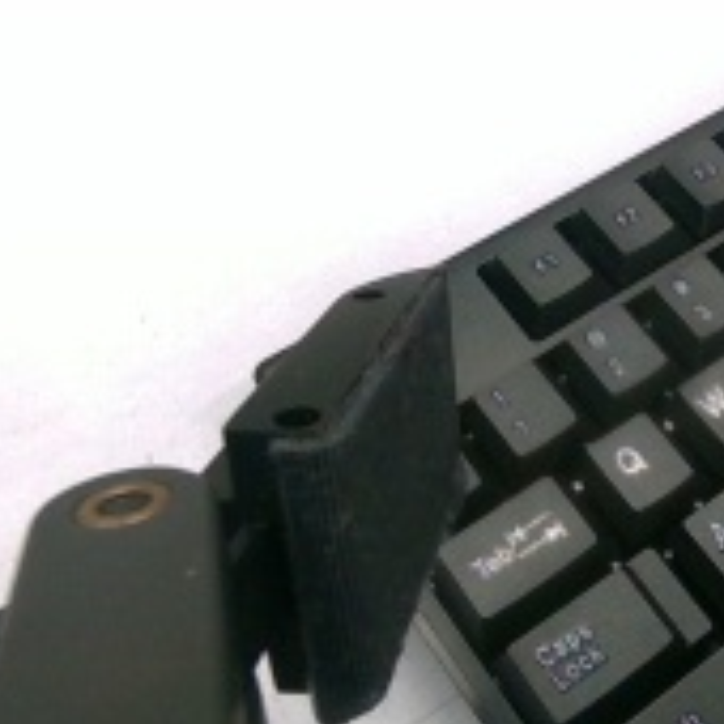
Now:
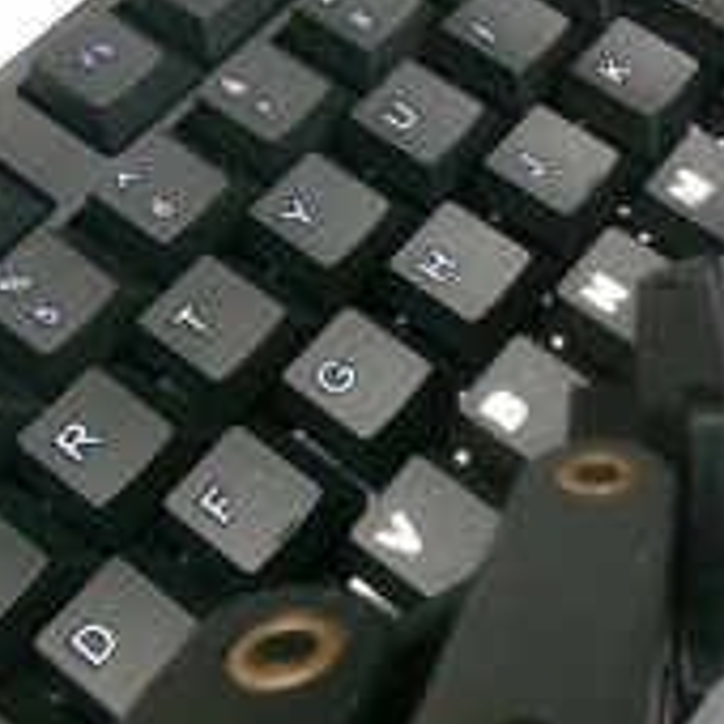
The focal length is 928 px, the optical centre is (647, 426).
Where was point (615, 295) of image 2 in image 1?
out of view
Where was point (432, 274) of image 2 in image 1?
out of view
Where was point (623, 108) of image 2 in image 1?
out of view
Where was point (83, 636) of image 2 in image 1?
out of view
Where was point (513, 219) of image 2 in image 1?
out of view
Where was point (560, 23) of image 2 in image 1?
out of view
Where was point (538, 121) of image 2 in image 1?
out of view
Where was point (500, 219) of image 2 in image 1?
out of view
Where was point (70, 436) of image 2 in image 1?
out of view
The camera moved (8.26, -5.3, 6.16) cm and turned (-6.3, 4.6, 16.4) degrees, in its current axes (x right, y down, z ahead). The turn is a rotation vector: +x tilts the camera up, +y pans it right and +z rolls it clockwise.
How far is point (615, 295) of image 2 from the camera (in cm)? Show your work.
Same point in image 1: out of view, so can't triangulate
Estimated depth ≈ 11.4 cm
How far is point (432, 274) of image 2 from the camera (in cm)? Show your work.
Same point in image 1: out of view, so can't triangulate
Estimated depth ≈ 11.4 cm
